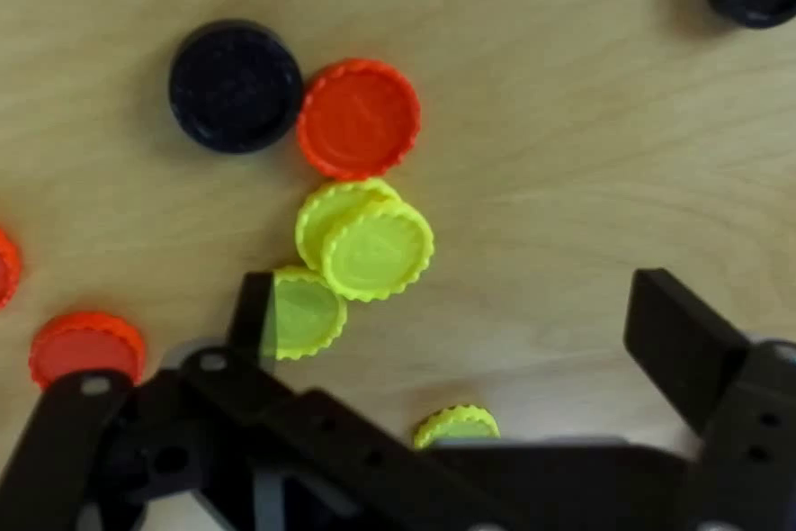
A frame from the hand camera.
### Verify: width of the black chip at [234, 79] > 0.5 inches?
yes

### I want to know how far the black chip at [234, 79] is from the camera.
I'd say 6.1 inches.

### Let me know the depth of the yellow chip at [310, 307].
That's 7.9 inches.

